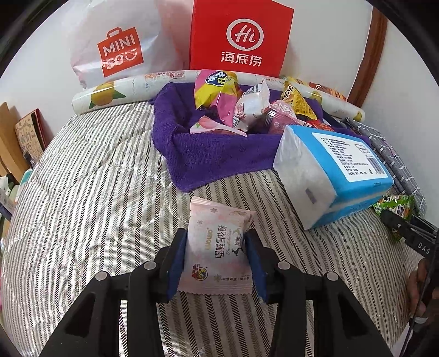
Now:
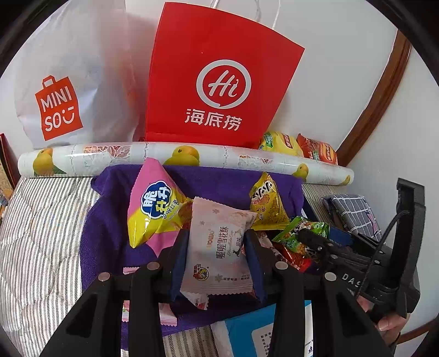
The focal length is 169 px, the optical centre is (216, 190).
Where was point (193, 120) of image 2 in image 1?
[226, 59]
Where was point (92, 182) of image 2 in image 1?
[149, 101]
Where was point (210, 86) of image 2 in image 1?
[236, 36]
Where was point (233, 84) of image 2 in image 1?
[251, 33]
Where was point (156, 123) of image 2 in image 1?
[199, 63]
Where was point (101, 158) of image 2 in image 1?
[162, 79]
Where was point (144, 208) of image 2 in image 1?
[209, 82]
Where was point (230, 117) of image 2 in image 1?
[253, 56]
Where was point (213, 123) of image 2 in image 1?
[241, 61]
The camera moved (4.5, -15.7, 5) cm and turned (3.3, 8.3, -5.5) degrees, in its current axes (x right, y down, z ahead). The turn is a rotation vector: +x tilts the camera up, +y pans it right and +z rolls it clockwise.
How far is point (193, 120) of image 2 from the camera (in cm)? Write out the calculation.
In image 1: (226, 59)
Lens distortion: too large to triangulate
Depth ≈ 25.9 cm
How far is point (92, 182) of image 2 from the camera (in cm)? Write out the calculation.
In image 1: (149, 101)
Lens distortion: too large to triangulate
Depth ≈ 21.4 cm
